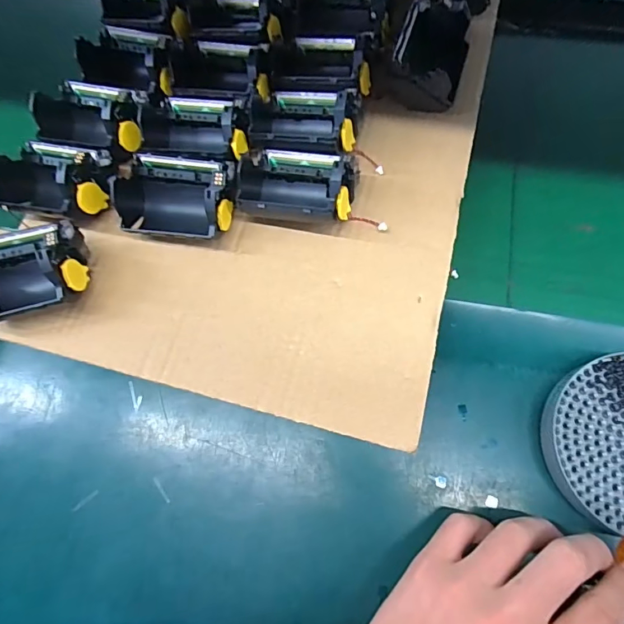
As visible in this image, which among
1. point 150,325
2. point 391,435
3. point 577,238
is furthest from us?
point 577,238

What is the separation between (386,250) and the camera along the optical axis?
0.297 meters

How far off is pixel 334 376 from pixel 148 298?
13.1 cm

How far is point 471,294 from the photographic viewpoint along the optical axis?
34.1cm

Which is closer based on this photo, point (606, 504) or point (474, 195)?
point (606, 504)

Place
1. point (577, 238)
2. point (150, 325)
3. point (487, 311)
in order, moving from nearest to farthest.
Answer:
1. point (150, 325)
2. point (487, 311)
3. point (577, 238)

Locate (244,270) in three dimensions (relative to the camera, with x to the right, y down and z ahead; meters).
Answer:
(-0.045, -0.027, 0.295)

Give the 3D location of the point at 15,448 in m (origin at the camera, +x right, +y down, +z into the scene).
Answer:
(-0.210, 0.097, 0.315)

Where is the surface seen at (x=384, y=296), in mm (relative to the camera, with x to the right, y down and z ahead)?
(47, -10, 286)

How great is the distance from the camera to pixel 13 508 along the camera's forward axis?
30.5 cm

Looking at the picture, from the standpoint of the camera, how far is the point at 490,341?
12.49 inches

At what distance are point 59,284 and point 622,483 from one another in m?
0.362

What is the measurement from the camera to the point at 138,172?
11.66 inches

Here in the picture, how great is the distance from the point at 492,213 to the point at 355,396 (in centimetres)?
20.4

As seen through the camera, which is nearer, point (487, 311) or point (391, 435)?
point (391, 435)

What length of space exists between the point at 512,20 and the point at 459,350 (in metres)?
0.338

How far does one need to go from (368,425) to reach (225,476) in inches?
4.45

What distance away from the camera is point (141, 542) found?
0.296 meters

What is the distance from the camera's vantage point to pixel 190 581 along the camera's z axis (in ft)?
0.946

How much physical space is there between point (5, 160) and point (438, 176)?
0.962 feet

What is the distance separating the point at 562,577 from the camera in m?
0.218

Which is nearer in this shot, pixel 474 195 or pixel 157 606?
pixel 157 606

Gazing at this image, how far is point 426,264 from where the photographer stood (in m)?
0.293
